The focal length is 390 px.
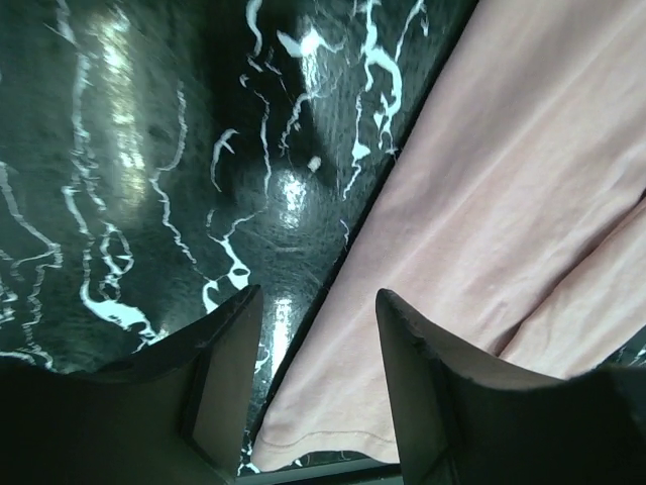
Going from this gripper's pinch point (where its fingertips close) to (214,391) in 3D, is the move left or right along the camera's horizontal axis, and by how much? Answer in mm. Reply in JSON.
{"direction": "left", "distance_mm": 22}

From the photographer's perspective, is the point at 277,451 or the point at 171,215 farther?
the point at 277,451

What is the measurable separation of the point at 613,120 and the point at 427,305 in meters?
0.129

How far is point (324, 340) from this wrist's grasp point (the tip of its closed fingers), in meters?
0.080

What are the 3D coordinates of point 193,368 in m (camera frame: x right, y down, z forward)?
(-0.025, 0.023, 0.074)

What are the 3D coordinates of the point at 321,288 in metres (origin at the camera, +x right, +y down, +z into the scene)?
(-0.002, 0.023, 0.213)

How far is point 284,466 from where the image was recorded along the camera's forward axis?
1.024ft

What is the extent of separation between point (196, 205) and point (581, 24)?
0.175 metres

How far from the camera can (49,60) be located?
13.1 centimetres

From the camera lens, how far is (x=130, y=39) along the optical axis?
13.3 cm

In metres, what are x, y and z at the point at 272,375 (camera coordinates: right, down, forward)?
(-0.033, 0.081, 0.246)

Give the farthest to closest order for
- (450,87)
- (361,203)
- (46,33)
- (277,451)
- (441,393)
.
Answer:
1. (277,451)
2. (361,203)
3. (450,87)
4. (46,33)
5. (441,393)

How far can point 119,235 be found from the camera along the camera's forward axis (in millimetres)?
171

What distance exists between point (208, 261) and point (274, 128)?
0.071 metres

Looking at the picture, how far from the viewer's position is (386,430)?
0.302 m

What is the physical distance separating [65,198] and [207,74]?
0.077m

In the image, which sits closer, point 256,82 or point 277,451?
point 256,82

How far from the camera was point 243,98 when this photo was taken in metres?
0.151

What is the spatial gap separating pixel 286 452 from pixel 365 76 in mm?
246

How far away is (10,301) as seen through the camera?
0.178 meters

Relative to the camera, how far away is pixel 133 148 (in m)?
0.152

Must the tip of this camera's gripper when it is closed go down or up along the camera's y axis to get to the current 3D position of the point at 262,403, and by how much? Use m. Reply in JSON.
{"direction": "down", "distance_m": 0.085}

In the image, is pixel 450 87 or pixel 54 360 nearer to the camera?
pixel 450 87

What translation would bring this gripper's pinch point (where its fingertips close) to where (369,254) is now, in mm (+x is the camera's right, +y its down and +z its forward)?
(25, -15, 51)

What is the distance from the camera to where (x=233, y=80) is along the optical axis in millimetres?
146

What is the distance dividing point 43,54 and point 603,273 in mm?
297

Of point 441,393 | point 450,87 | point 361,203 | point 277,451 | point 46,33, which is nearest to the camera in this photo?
point 441,393
